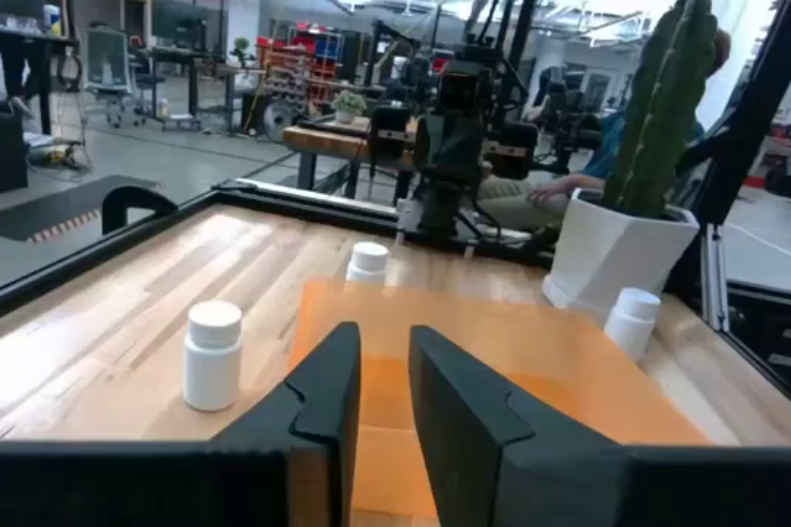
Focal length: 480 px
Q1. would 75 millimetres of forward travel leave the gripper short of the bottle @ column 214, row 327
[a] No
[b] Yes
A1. b

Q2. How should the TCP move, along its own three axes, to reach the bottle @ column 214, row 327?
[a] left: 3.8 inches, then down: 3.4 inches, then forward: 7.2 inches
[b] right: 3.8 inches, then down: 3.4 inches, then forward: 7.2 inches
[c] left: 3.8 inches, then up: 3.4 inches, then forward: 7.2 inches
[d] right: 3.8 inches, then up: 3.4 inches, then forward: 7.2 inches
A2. a

